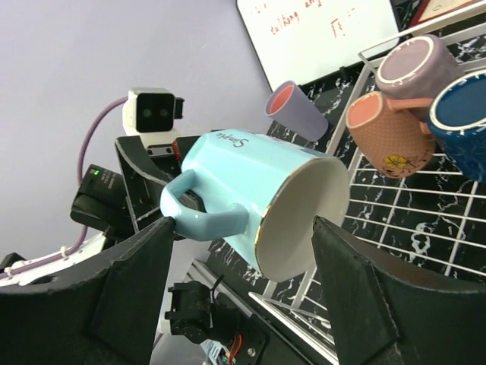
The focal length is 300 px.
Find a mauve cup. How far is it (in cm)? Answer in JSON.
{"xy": [289, 106], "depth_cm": 59.3}
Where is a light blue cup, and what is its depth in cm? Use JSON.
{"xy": [263, 186], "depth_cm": 16.2}
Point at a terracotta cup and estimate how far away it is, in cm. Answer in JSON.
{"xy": [397, 142], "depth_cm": 35.5}
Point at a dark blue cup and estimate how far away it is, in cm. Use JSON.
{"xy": [456, 123], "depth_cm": 27.8}
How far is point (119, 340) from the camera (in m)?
0.086
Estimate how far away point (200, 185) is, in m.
0.200
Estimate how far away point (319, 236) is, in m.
0.138
